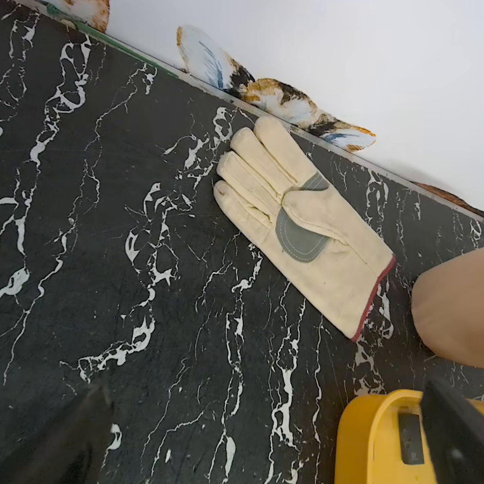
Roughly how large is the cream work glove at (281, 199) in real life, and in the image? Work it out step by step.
True span ~ 24.5 cm
Edge pixels: (231, 141), (370, 304)
Span in pixels = sqrt((370 - 231)**2 + (304 - 141)**2) = 214 px
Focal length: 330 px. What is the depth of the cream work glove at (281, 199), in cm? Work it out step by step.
Depth = focal length * true span / span in pixels = 330 * 24.5 / 214 = 37.8 cm
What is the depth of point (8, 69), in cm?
30.8
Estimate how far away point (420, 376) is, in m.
0.413
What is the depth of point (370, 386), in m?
0.376
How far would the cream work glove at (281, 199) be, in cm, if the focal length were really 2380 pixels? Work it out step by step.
Depth = focal length * true span / span in pixels = 2380 * 24.5 / 214 = 272.5 cm
